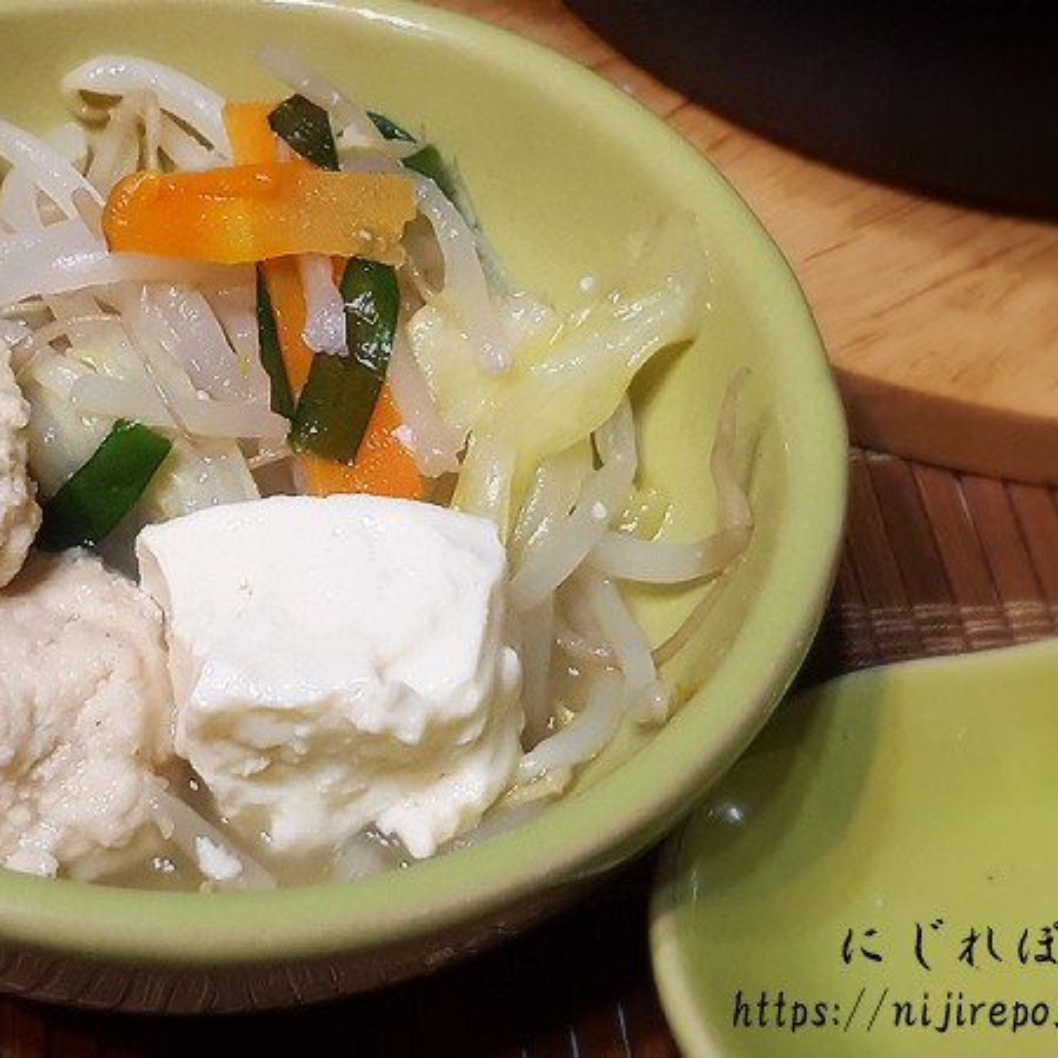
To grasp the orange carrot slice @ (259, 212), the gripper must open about 1 cm.
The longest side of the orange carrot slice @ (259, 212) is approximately 4 cm.
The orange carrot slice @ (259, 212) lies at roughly 25 cm from the camera.
